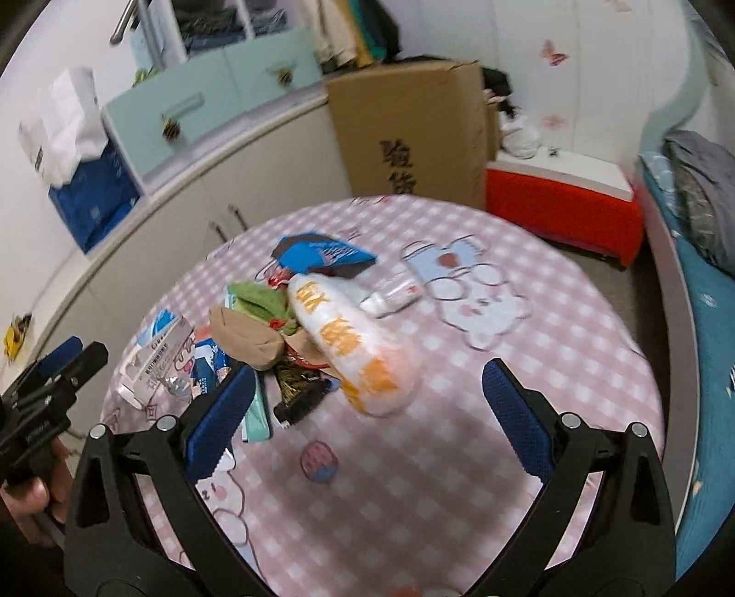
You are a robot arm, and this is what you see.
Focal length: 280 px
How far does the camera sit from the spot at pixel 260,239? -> 36.2 centimeters.
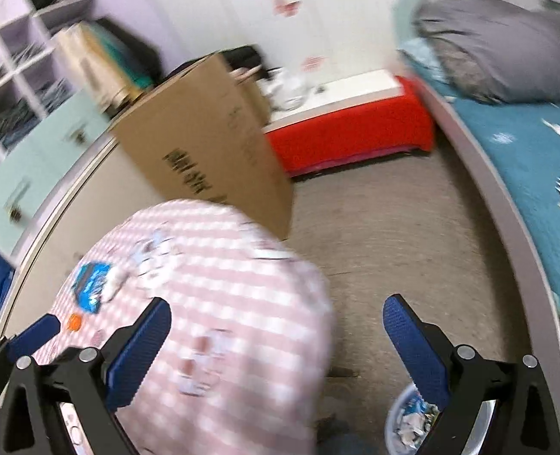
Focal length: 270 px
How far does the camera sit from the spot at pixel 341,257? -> 105.1 centimeters.
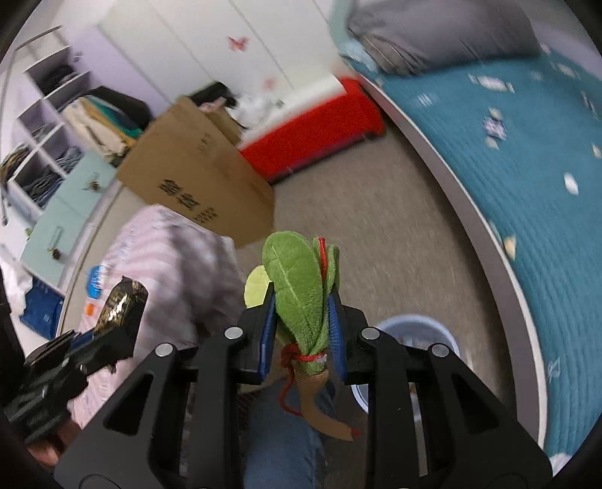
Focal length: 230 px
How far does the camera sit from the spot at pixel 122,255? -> 33.8 centimeters.
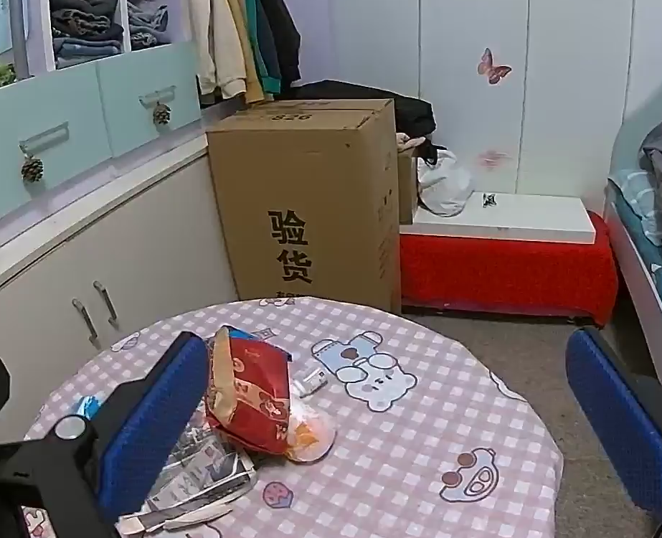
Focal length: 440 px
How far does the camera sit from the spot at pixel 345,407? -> 45.7 centimeters.
